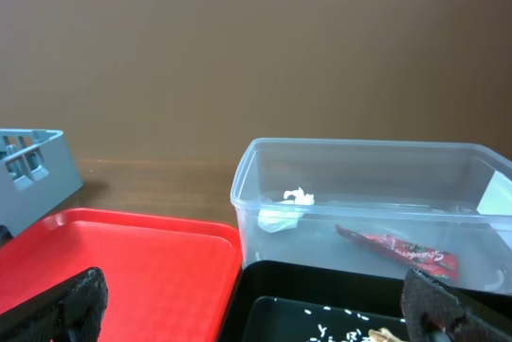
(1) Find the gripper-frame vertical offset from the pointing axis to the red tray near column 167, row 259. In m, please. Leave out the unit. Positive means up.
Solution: -0.181
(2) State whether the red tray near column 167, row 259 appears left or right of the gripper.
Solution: left
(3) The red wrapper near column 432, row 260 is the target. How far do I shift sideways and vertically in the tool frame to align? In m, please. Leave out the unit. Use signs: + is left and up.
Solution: (-0.175, -0.134)
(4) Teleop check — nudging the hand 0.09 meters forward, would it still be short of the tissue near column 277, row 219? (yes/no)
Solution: yes
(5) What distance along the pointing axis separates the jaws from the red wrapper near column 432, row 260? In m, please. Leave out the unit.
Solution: 0.166
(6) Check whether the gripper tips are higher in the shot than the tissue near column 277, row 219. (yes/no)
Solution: no
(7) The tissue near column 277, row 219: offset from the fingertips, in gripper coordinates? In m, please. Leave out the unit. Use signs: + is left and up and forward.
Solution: (-0.021, -0.093, 0.175)
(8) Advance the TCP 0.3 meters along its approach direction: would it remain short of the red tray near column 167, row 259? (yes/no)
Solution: no
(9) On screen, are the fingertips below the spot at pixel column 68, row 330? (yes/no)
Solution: no
